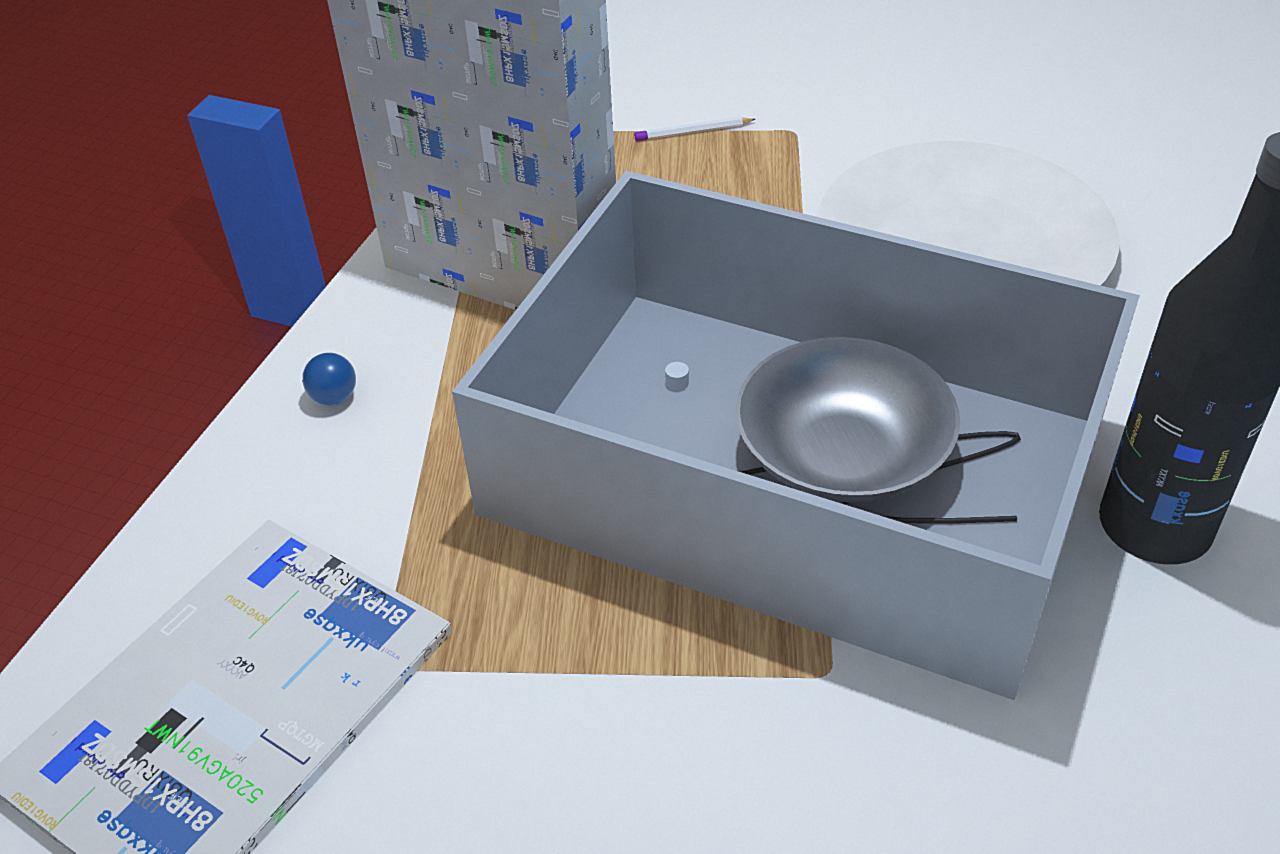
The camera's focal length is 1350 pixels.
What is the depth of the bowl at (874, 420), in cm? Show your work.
Actual size ≈ 15.4 cm
Edges: (737, 420), (959, 420)
Size in pixels = 959 − 737 = 222 px
Distance from the camera = focal length × actual size ÷ size in pixels = 1350 × 15.4 ÷ 222 = 93.6 cm
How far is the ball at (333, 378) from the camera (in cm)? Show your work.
Actual size ≈ 3.9 cm
Edges: (302, 378), (355, 378)
Size in pixels = 355 − 302 = 53 px
Distance from the camera = focal length × actual size ÷ size in pixels = 1350 × 3.9 ÷ 53 = 99.3 cm
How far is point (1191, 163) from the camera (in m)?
1.203
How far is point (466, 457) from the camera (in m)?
0.899
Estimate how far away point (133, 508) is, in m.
2.169
